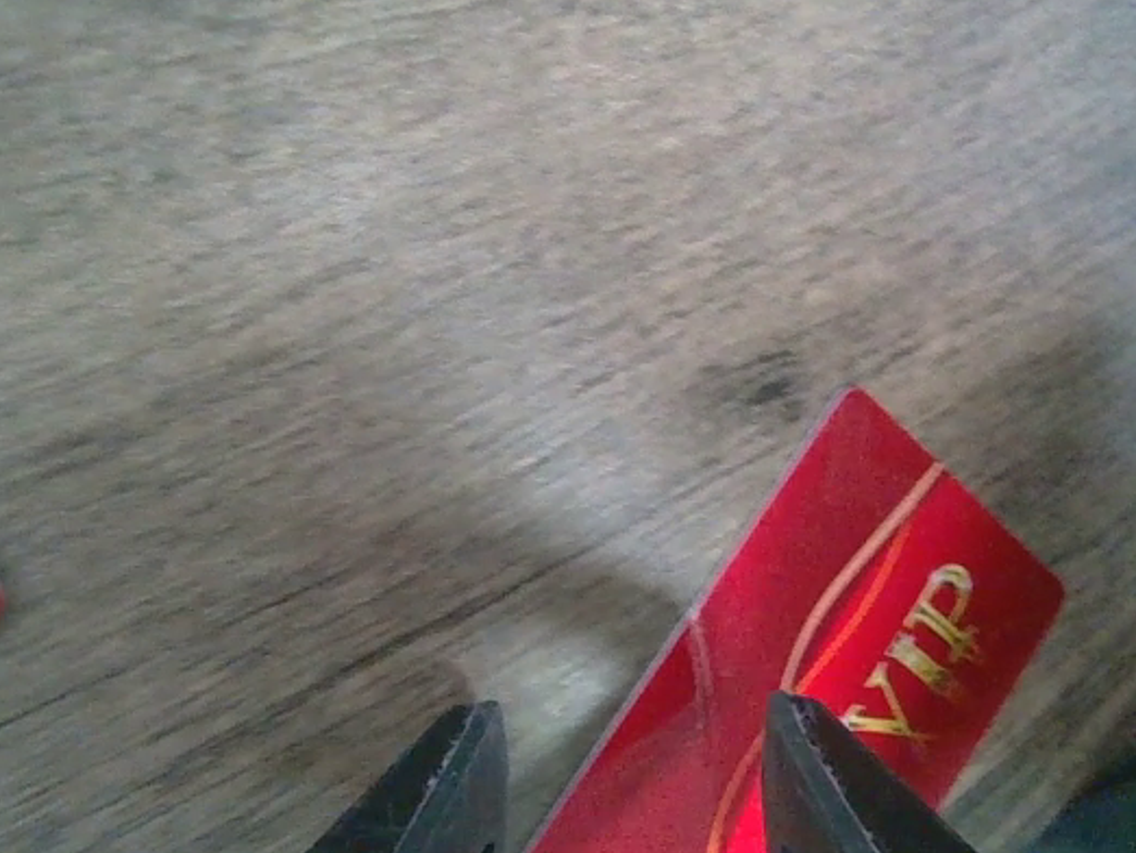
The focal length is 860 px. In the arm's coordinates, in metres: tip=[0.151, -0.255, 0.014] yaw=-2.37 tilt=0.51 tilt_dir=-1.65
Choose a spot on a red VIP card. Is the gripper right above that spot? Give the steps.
Red VIP card: pixel (875, 595)
Where the gripper would land: (608, 720)
Error right in the image ≈ 0.039 m
Error up in the image ≈ 0.010 m
Image right, in the arm's axes = (cos(yaw), sin(yaw)) = (cos(-2.37), sin(-2.37)) = (-0.717, -0.697)
Image up, in the arm's axes = (-sin(yaw), cos(yaw)) = (0.697, -0.717)
Move = error right * image right + error up * image up = 0.039 * (-0.717, -0.697) + 0.010 * (0.697, -0.717) = (-0.021, -0.034) m
Target = tip + move = (0.151, -0.255) + (-0.021, -0.034) = (0.130, -0.289) m
Length of the move = sqrt((-0.021)^2 + (-0.034)^2) = 0.040 m
Lined up (within 0.02 m)? 0.040 >= 0.02, so no
